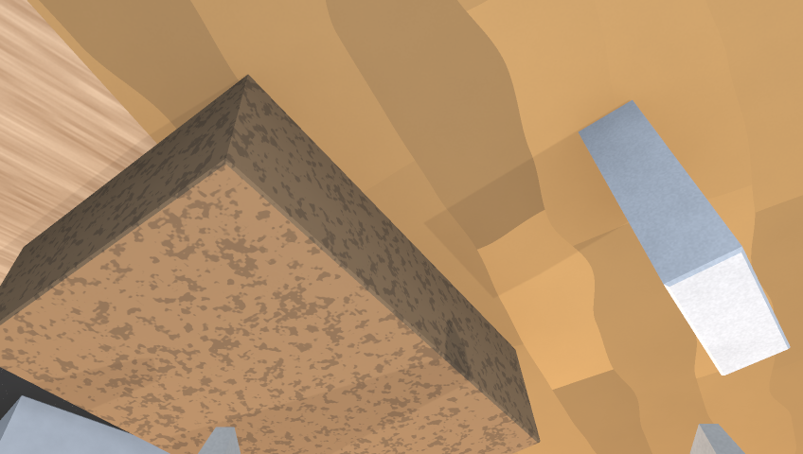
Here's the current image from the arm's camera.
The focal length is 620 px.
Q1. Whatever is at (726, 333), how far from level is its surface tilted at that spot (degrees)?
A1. 0

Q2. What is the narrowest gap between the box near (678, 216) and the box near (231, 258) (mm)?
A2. 69

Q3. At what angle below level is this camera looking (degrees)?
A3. 50

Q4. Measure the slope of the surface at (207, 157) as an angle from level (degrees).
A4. 90

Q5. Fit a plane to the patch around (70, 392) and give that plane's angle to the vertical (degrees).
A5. 90

